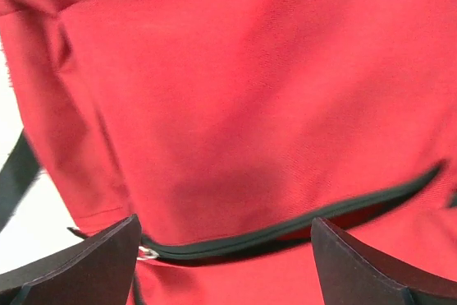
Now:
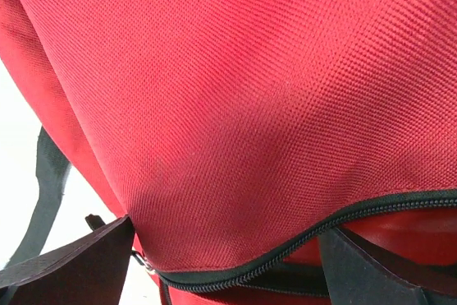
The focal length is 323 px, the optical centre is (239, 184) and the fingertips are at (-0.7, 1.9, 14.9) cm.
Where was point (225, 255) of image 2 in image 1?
[233, 230]
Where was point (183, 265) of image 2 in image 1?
[195, 238]
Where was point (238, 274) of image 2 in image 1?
[238, 242]
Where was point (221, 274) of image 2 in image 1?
[226, 241]
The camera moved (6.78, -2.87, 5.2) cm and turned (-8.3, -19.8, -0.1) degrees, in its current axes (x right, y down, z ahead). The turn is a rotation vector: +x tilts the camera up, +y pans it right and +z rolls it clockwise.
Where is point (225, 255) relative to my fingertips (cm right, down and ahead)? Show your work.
In image 1: (233, 230)
Lens distortion: small
With the camera's turn undone = (233, 230) rotated by (8.3, 19.8, 0.1) degrees = (348, 184)
Shift in x = 348 - 225 = 123 px
Pixels from centre = 348 - 239 = 109 px
Depth = (focal length * move right - pixels from centre * move ahead) / shift = (323 * 6.78 - 109 * 5.2) / 123 = (2189.94 - 566.8) / 123 = 1623.14 / 123 = 13.2 cm
Right of the camera = (x - centre x) * depth / focal length = (225 - 239) * 13.2 / 323 = -0.6 cm
Down from the camera = (y - centre y) * depth / focal length = (255 - 184) * 13.2 / 323 = 2.9 cm
From the fingertips = (right, down, depth) - fingertips = (-0.6, 2.9, 13.2) - (-0.7, 1.9, 14.9) = (0.1, 1.0, -1.7) cm
Between the fingers? yes
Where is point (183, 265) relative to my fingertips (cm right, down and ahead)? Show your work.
In image 1: (195, 238)
Lens distortion: small
With the camera's turn undone = (195, 238) rotated by (8.3, 19.8, 0.1) degrees = (308, 191)
Shift in x = 308 - 183 = 125 px
Pixels from centre = 308 - 239 = 69 px
Depth = (focal length * move right - pixels from centre * move ahead) / shift = (323 * 6.78 - 69 * 5.2) / 125 = (2189.94 - 358.8) / 125 = 1831.14 / 125 = 14.6 cm
Right of the camera = (x - centre x) * depth / focal length = (183 - 239) * 14.6 / 323 = -2.5 cm
Down from the camera = (y - centre y) * depth / focal length = (265 - 184) * 14.6 / 323 = 3.7 cm
From the fingertips = (right, down, depth) - fingertips = (-2.5, 3.7, 14.6) - (-0.7, 1.9, 14.9) = (-1.8, 1.8, -0.3) cm
Between the fingers? yes
